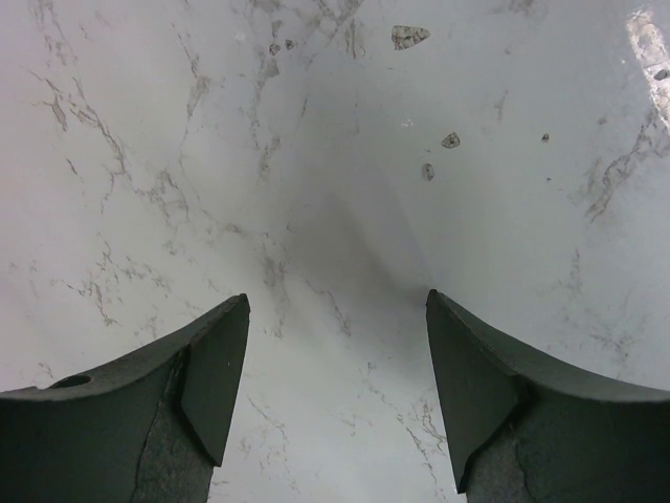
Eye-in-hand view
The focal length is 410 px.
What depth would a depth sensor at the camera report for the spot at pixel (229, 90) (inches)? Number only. 5.6
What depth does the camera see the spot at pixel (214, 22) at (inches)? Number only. 5.3
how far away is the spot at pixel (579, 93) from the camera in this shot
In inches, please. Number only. 4.5
